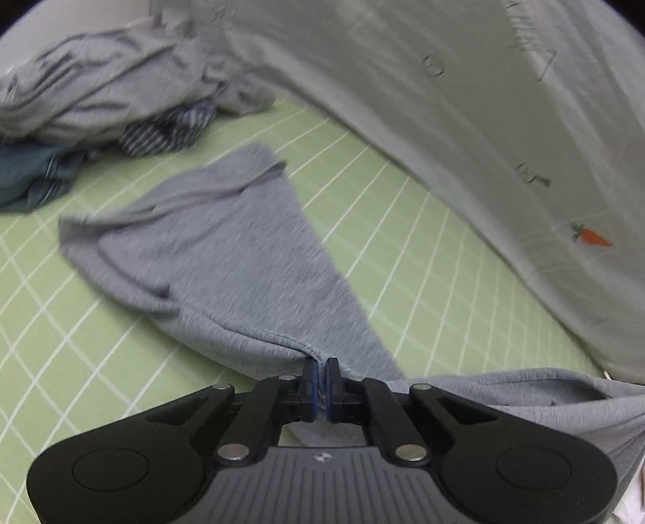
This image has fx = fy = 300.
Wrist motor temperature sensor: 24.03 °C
distance from camera to pixel (343, 54)? -> 32.8 centimeters
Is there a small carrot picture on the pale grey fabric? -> Yes, there is.
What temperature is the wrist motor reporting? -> The wrist motor is reporting 24.03 °C.
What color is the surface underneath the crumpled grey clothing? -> Green
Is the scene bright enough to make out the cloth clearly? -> Yes, the light is soft and even enough to see the cloth clearly.
